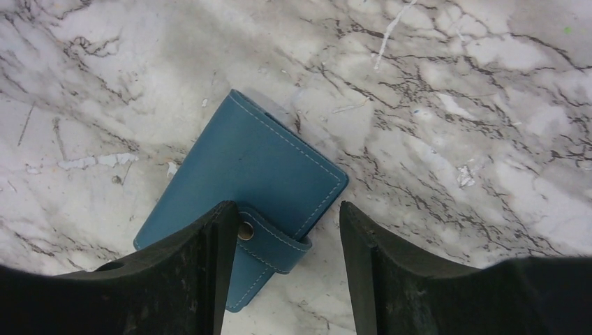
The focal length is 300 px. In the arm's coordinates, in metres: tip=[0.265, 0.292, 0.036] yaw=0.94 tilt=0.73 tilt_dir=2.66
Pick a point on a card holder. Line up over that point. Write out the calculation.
Card holder: pixel (251, 165)
Spot straight below the gripper: (288, 205)
Error right in the picture ≈ -0.018 m
Error up in the picture ≈ 0.020 m
Picture right, in the arm's axes = (cos(yaw), sin(yaw)) = (cos(0.94), sin(0.94)) = (0.590, 0.808)
Picture up, in the arm's axes = (-sin(yaw), cos(yaw)) = (-0.808, 0.590)
Move = error right × picture right + error up × picture up = -0.018 × (0.590, 0.808) + 0.020 × (-0.808, 0.590) = (-0.027, -0.003) m
Target = tip + move = (0.265, 0.292) + (-0.027, -0.003) = (0.238, 0.289) m
Length of the move = √((-0.027)² + (-0.003)²) = 0.027 m
Lined up before moving (within 0.02 m)? 0.027 ≥ 0.02, so no
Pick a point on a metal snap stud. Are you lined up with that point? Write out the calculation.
Metal snap stud: pixel (245, 228)
Spot straight below the gripper: (288, 205)
Error right in the picture ≈ -0.021 m
Error up in the picture ≈ -0.012 m
Picture right, in the arm's axes = (cos(yaw), sin(yaw)) = (cos(0.94), sin(0.94)) = (0.590, 0.808)
Picture up, in the arm's axes = (-sin(yaw), cos(yaw)) = (-0.808, 0.590)
Move = error right × picture right + error up × picture up = -0.021 × (0.590, 0.808) + (-0.012) × (-0.808, 0.590) = (-0.003, -0.024) m
Target = tip + move = (0.265, 0.292) + (-0.003, -0.024) = (0.262, 0.268) m
Length of the move = √((-0.003)² + (-0.024)²) = 0.024 m
Lined up (within 0.02 m)? 0.024 ≥ 0.02, so no
